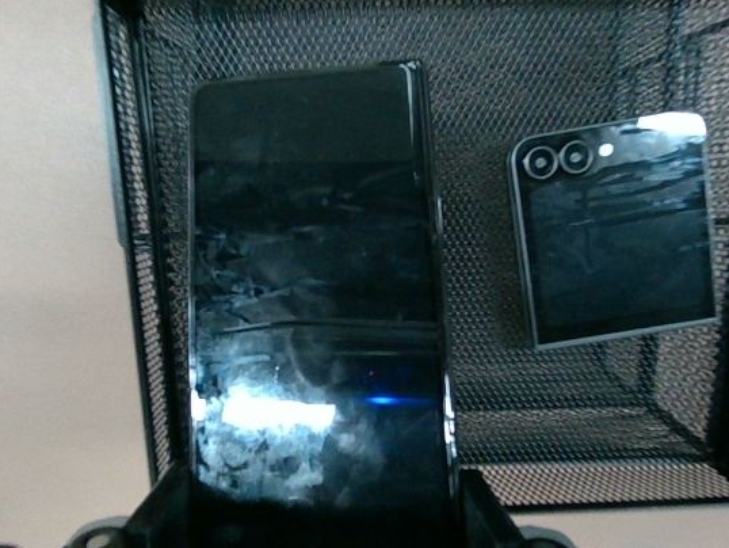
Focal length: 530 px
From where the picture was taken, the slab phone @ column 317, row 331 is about 142 millimeters away.
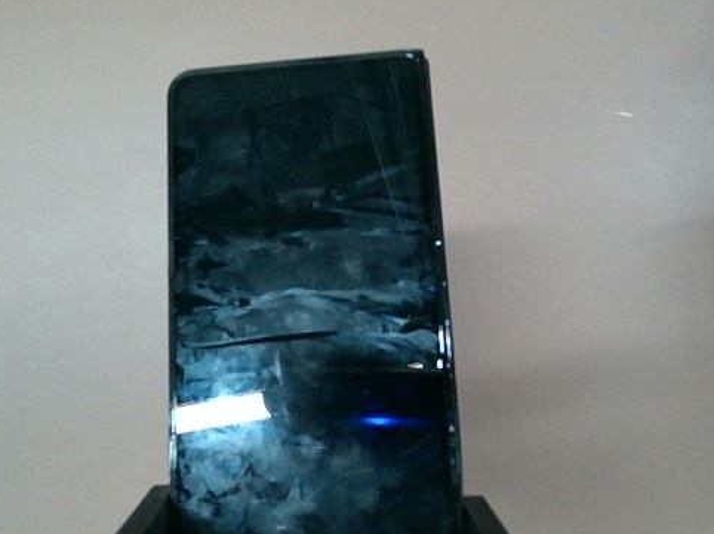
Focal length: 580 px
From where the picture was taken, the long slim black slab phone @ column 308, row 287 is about 144 millimeters away.
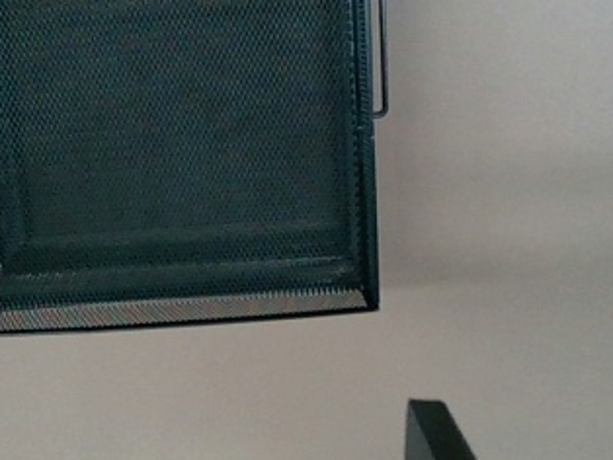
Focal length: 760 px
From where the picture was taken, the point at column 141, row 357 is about 596 millimeters away.
